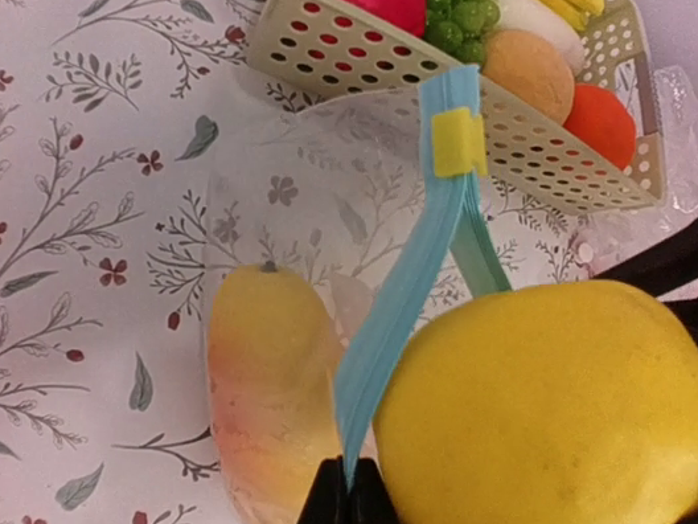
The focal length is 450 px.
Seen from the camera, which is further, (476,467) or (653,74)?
(653,74)

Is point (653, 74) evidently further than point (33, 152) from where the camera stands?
Yes

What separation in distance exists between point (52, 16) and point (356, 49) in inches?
6.41

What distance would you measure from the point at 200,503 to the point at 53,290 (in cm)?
12.1

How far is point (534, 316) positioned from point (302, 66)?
0.18 m

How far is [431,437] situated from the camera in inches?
2.80

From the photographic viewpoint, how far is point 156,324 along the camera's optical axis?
0.19 metres

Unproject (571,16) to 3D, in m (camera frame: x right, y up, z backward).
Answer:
(0.173, 0.188, -0.283)

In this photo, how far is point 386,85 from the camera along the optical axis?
0.21 metres

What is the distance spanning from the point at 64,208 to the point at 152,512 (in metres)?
0.15

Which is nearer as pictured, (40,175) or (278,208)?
(40,175)

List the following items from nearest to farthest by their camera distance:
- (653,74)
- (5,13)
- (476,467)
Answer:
(476,467)
(5,13)
(653,74)

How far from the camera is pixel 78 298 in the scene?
17.7 cm

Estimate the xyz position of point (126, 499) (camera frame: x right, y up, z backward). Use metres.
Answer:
(-0.104, -0.112, -0.174)

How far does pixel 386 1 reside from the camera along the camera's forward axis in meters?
0.18

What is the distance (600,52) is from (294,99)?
0.29m

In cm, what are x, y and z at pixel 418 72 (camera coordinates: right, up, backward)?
(3.3, 8.8, -19.6)

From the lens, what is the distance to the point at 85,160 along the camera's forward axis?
183mm

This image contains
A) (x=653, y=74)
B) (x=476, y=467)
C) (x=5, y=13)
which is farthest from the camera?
(x=653, y=74)

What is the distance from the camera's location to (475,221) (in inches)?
3.68

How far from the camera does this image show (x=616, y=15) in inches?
12.28

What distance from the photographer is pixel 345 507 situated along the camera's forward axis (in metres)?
0.08

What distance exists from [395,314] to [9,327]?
0.18 metres
